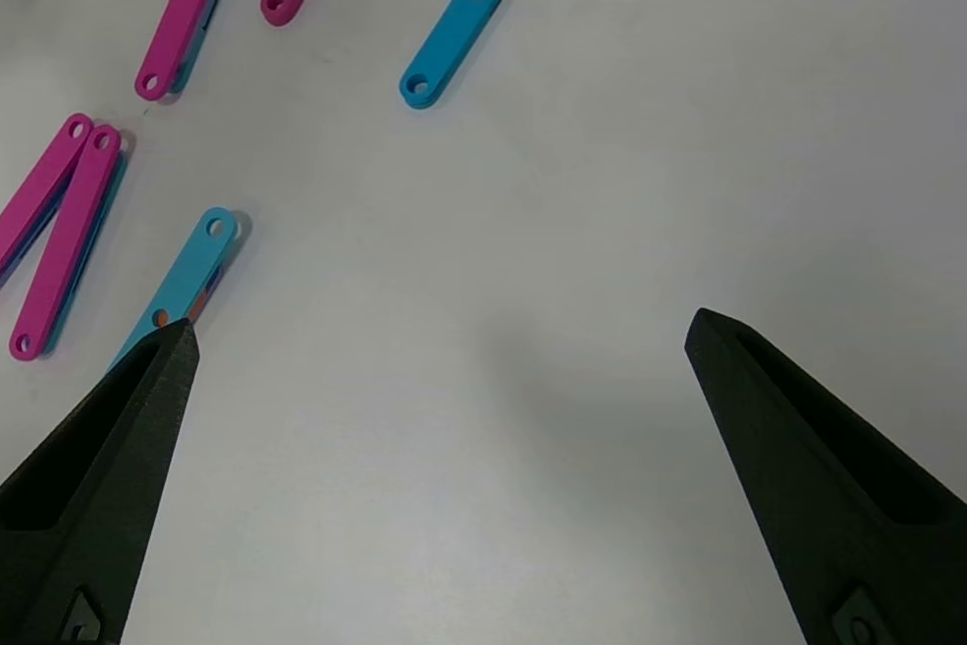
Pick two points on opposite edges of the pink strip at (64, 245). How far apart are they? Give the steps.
Actual size ≈ 12.8 cm
Endpoints: (22, 359), (110, 126)
Size in the image = √((110 − 22)² + (359 − 126)²) = 249 px
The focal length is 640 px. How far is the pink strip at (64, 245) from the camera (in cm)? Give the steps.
Distance = focal length × actual size / size in the image = 640 × 12.8 / 249 = 32.9 cm
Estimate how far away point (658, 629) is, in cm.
22.6
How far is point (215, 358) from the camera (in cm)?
30.1
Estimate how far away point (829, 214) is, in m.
0.23
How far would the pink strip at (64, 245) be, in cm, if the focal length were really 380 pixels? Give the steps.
Distance = focal length × actual size / size in the image = 380 × 12.8 / 249 = 19.5 cm
